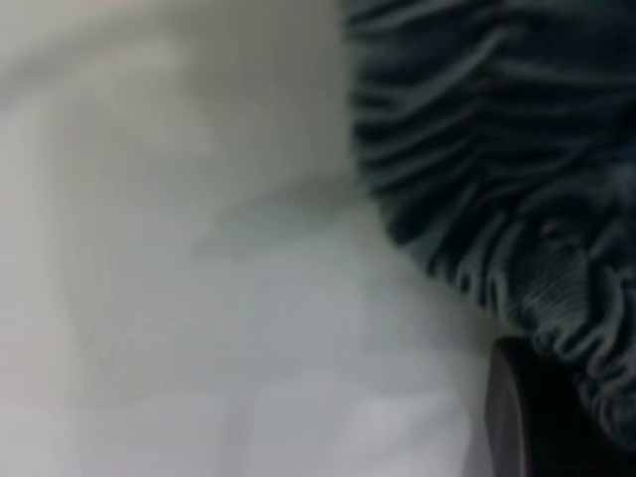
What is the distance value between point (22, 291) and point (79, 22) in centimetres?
5.3

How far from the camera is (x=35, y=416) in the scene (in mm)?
130

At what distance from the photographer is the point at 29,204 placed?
0.116 m

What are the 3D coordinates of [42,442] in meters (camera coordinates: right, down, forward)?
(-0.061, 0.043, 0.133)

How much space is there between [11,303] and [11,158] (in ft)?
0.094

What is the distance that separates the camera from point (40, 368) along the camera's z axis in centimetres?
12.7

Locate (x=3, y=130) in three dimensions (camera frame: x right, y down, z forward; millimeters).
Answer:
(-58, -21, 112)

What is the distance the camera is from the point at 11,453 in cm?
13.2

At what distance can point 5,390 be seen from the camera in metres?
0.126

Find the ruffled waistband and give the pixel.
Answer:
(497,179)

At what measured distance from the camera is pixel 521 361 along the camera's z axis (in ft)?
0.378

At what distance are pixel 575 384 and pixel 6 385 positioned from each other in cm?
11.1

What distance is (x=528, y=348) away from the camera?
0.120m

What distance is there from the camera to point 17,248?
0.387 feet
